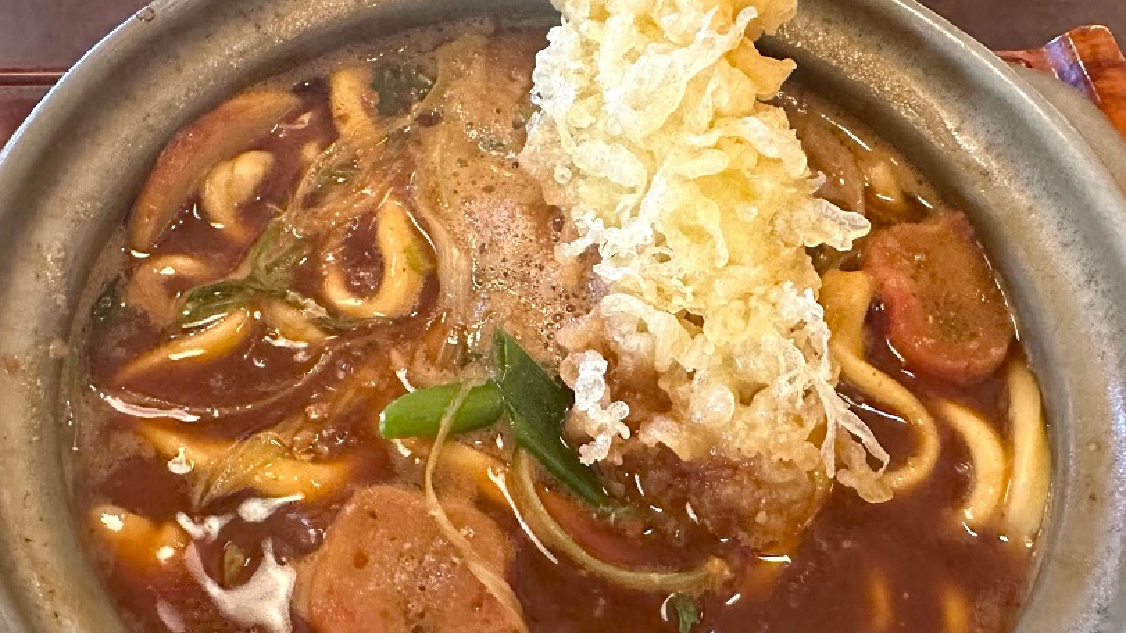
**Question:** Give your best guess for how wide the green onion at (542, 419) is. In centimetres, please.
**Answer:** 1

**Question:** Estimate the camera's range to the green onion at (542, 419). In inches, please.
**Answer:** 10

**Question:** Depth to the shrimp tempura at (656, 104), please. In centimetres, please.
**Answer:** 26

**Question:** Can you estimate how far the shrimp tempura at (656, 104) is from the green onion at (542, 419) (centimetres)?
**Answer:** 6

